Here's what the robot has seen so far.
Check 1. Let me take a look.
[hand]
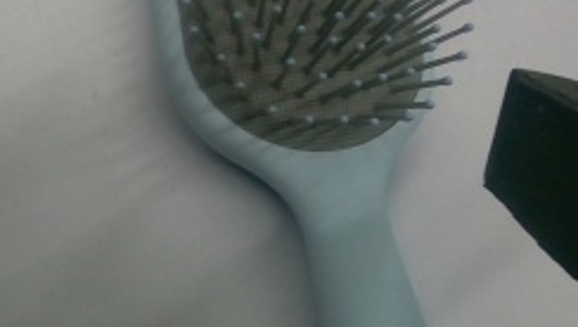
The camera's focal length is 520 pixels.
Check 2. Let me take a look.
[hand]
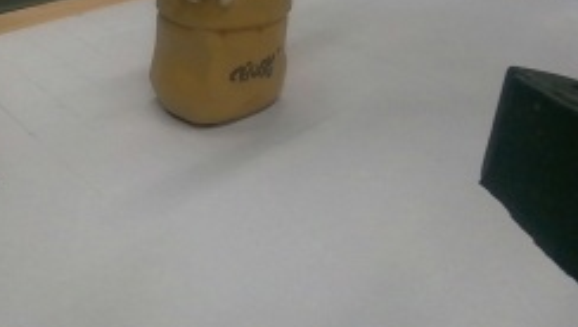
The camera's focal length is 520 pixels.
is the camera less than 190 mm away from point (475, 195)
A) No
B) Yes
A)
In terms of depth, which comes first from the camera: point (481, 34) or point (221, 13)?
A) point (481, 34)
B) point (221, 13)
B)
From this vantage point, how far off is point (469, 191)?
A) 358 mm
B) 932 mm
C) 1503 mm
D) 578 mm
A)
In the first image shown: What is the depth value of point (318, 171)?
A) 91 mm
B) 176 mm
B)
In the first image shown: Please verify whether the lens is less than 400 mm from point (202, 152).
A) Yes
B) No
A)
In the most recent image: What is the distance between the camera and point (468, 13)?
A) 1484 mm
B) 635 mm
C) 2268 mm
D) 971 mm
B)
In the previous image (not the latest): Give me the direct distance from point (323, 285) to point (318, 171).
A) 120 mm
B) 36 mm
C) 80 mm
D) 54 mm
B)
